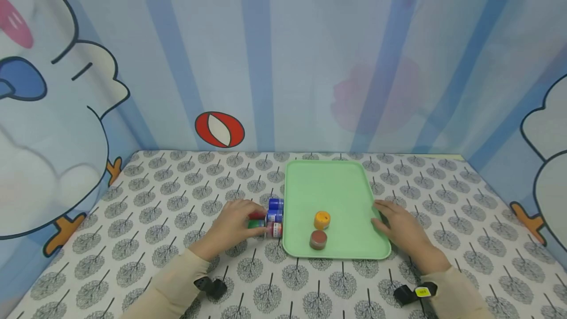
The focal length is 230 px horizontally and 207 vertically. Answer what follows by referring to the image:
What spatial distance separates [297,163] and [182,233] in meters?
0.347

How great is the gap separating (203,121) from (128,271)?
41.2 cm

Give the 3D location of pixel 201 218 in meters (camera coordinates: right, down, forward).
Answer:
(-0.190, 0.150, 0.526)

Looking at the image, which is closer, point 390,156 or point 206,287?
point 206,287

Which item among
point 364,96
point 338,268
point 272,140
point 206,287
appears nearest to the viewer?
point 206,287

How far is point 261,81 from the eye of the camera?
0.549 m

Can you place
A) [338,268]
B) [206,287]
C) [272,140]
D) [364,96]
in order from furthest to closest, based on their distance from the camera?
[272,140], [364,96], [338,268], [206,287]

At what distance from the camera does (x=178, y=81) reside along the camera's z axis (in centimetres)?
55.5

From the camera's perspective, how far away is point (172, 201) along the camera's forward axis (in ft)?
1.833

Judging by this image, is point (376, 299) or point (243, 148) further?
point (243, 148)

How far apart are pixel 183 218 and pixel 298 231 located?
0.867 ft

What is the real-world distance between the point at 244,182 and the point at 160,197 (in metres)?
0.210

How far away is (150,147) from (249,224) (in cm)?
45.2

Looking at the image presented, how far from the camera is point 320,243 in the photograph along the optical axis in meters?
0.460

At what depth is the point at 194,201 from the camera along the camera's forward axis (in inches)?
22.09

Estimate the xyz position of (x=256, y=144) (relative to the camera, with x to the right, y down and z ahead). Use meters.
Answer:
(-0.083, -0.050, 0.693)

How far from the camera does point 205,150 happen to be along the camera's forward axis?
70.2 centimetres

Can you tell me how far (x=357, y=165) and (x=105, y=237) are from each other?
63.8cm

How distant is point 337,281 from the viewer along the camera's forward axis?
42.7 centimetres

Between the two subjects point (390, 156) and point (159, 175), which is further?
point (390, 156)

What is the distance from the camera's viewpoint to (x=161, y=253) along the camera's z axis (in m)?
0.460

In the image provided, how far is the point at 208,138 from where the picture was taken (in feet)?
2.209

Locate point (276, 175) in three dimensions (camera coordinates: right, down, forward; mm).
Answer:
(-22, 47, 634)
